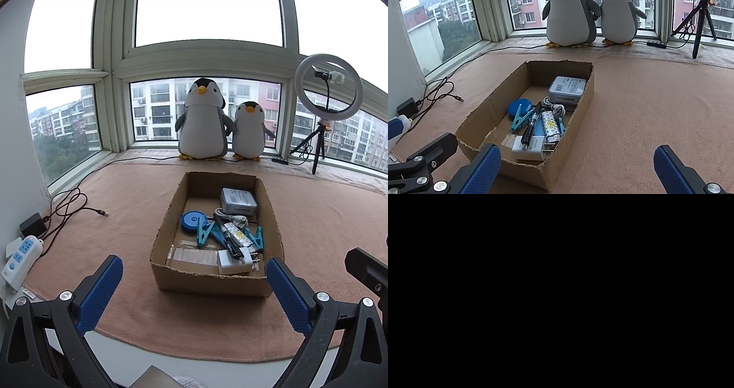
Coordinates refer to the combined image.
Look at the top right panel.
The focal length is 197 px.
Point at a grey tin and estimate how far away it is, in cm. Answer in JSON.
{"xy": [567, 88], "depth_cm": 38.0}
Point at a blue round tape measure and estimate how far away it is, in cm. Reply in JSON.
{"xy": [512, 108], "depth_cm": 37.6}
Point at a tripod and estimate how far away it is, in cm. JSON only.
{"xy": [698, 24], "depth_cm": 50.1}
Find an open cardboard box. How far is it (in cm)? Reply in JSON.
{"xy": [575, 117], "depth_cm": 29.1}
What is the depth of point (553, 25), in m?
0.649
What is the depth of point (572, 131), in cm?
28.9
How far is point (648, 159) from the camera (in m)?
0.265
